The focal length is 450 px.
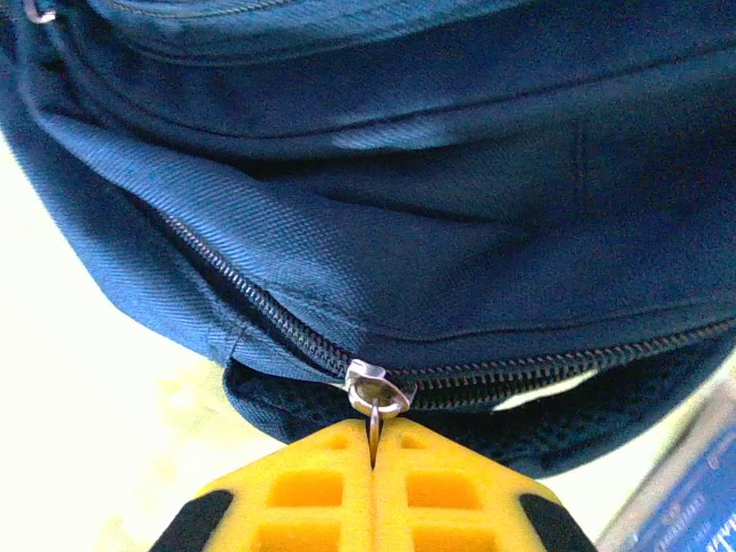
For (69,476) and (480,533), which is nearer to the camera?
(480,533)

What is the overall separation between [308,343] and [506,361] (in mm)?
42

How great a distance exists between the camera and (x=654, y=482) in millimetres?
245

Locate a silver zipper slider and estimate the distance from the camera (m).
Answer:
(380, 391), 0.091 m

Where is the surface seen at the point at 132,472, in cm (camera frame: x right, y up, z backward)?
(-9.5, -8.0, -18.1)

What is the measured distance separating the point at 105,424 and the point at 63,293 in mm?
55

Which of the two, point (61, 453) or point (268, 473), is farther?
point (61, 453)

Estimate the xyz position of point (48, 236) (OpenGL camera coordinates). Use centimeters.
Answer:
(-12.5, 1.5, -17.5)

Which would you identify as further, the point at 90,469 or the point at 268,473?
the point at 90,469

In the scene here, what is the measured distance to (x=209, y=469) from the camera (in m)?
0.19

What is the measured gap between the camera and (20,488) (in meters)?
0.17

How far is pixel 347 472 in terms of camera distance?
6.9 cm

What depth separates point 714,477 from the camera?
24.2 centimetres

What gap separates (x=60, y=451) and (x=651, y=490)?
0.941 feet

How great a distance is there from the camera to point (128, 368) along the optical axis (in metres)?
0.18

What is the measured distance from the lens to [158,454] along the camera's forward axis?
0.18 m

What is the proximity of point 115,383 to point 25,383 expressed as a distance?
3.1 cm

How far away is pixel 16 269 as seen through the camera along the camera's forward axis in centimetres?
17.2
